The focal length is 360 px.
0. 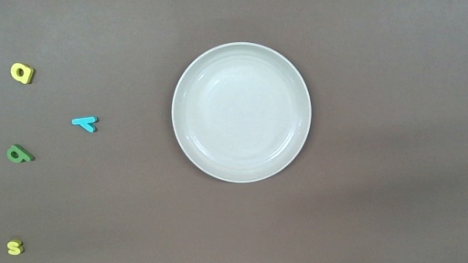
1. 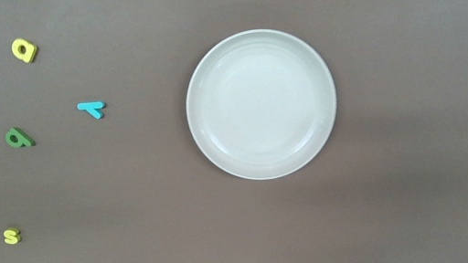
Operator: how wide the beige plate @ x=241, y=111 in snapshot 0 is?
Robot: 7.9 in
